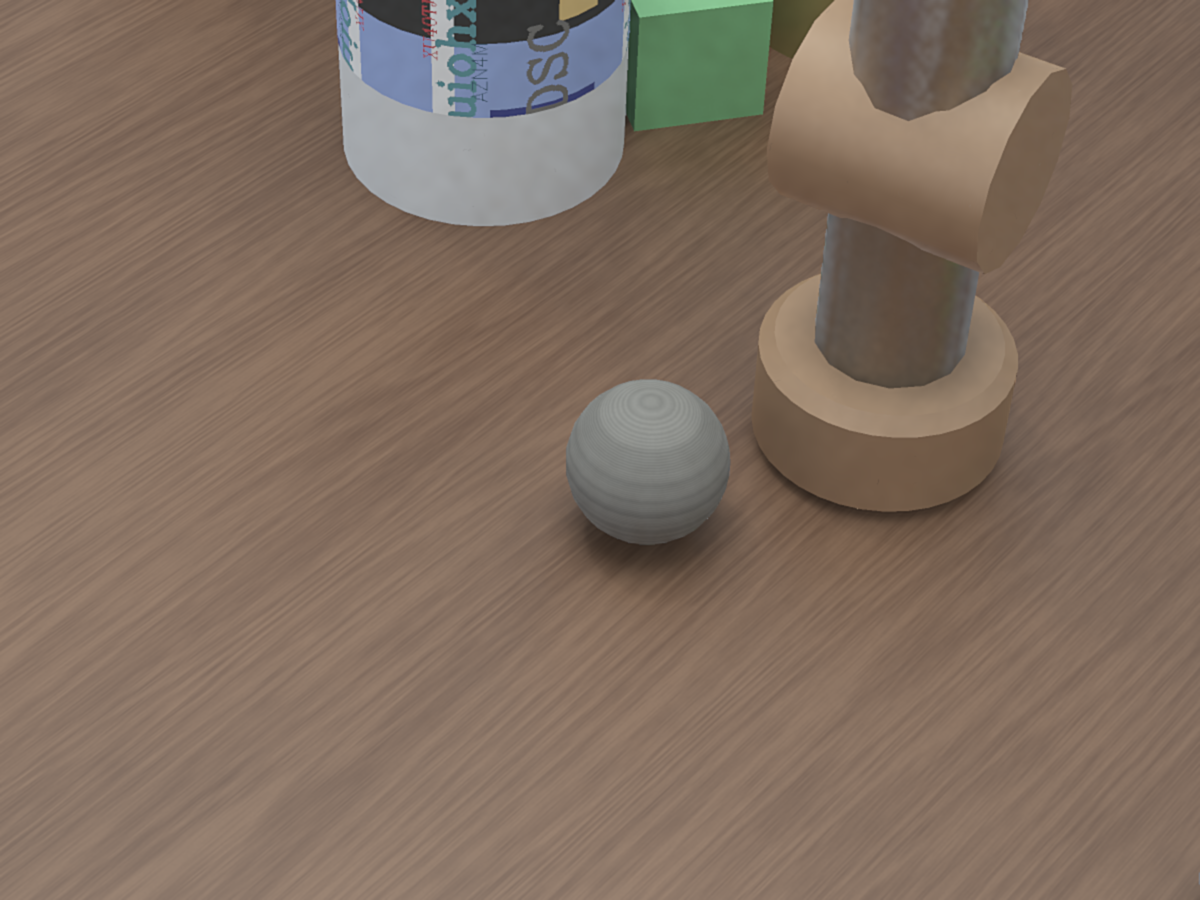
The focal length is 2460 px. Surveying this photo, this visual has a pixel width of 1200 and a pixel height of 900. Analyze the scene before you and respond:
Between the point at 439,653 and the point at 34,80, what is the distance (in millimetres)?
279

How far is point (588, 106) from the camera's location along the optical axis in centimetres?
72.9

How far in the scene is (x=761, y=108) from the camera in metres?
0.786

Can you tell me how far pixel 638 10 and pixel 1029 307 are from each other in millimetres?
150

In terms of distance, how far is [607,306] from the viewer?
0.717 m

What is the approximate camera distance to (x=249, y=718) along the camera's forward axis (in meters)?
0.601

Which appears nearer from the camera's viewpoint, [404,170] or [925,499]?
[925,499]

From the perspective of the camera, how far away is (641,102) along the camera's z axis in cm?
77.2

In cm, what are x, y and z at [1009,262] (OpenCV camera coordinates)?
(12.3, -5.6, 73.7)

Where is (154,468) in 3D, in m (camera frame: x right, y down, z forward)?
(-0.120, 0.005, 0.663)

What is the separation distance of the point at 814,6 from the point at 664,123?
2.51 inches

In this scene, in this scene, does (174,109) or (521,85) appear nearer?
(521,85)

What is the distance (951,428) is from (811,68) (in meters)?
0.104

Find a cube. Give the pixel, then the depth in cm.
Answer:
(696, 61), 76.6 cm

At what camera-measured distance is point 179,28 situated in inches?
32.00

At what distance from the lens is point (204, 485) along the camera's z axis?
65.9 cm

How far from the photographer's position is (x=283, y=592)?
2.073 feet

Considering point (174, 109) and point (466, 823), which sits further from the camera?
point (174, 109)
